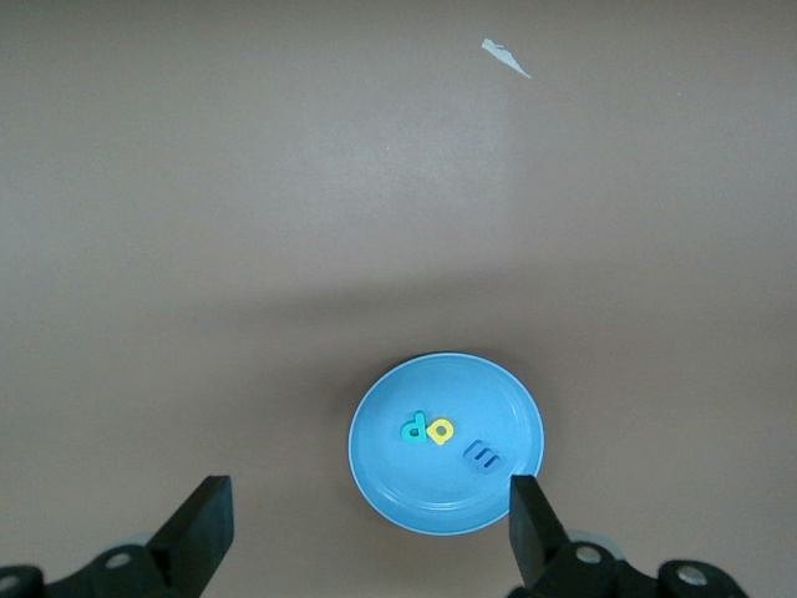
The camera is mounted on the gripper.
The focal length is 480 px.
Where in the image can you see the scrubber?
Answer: The camera can't see the scrubber from here.
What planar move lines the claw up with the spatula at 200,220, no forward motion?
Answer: No spatula in view, so I can't say.
